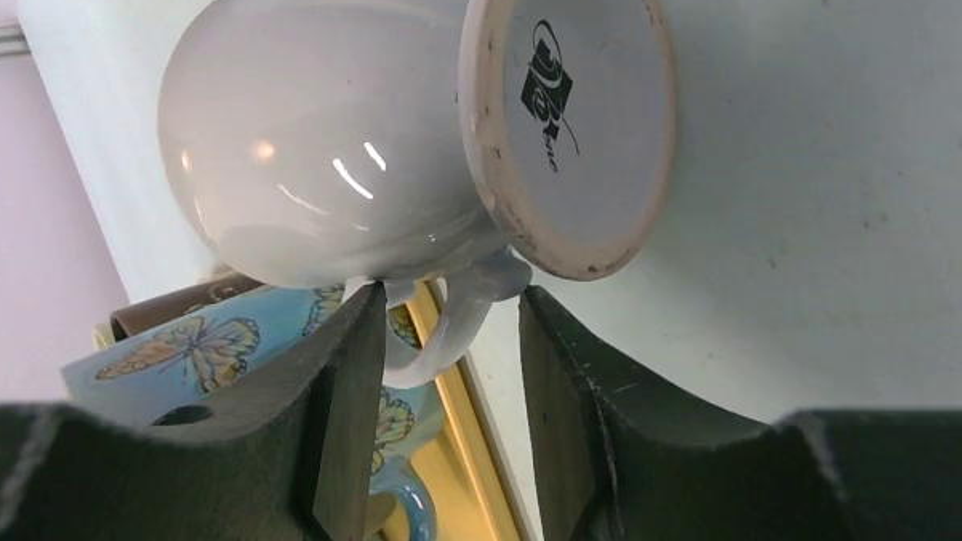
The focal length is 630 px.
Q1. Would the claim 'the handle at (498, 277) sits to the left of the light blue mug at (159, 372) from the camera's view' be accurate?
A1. no

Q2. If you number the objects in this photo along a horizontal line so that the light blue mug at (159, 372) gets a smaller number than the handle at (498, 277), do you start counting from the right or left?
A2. left

